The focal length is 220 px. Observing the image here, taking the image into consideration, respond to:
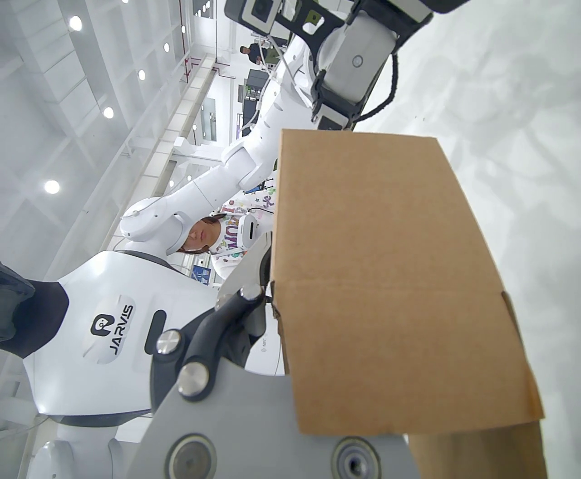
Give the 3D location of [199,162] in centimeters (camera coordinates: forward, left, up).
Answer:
(592.5, 236.4, 179.4)

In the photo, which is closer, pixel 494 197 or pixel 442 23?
pixel 494 197

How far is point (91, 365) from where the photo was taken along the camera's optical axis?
0.286m

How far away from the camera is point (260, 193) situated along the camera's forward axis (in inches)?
41.56

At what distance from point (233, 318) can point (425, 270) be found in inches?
2.57

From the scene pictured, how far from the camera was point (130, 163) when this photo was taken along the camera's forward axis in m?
5.158

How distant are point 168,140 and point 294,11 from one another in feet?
22.478

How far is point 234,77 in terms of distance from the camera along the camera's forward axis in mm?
6340

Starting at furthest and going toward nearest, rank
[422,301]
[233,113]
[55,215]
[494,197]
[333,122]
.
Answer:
[233,113], [55,215], [494,197], [333,122], [422,301]

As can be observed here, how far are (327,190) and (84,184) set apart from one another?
590.1cm

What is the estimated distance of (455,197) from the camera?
0.287ft

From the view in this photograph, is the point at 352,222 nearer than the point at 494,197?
Yes

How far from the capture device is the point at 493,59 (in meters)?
0.219

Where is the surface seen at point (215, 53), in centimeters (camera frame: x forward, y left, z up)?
(646.7, 216.5, 538.3)

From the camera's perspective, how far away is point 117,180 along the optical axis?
4.796 meters

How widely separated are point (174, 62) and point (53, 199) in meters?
5.035

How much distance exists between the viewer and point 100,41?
3.861 metres

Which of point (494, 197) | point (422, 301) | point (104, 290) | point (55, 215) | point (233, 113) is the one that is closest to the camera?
point (422, 301)

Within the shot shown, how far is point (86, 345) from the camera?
0.293 metres

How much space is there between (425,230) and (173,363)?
3.71 inches

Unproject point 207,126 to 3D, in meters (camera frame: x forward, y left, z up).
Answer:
(6.403, 2.323, 3.003)

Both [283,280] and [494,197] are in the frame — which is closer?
[283,280]

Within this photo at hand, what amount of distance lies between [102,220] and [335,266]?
5.954 metres
